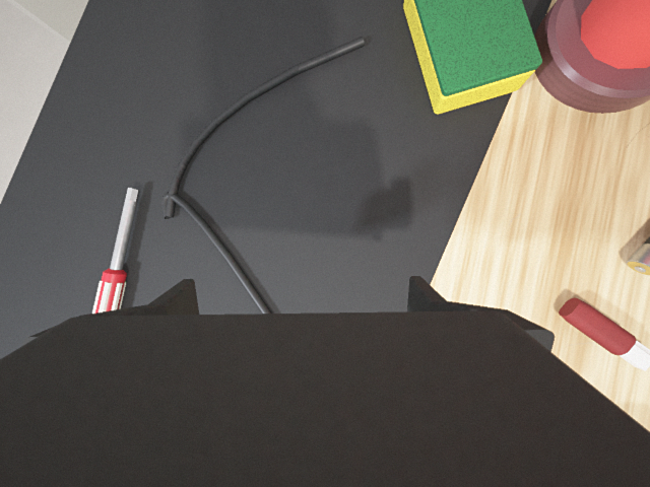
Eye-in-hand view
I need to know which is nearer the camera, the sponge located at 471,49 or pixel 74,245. the sponge located at 471,49
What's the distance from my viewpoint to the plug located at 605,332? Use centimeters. about 16.5 cm
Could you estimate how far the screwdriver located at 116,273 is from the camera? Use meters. about 0.216 m
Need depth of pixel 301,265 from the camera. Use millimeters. about 208 mm
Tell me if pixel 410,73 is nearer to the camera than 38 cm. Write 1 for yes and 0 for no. 1
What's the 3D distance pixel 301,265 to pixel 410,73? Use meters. about 0.165 m
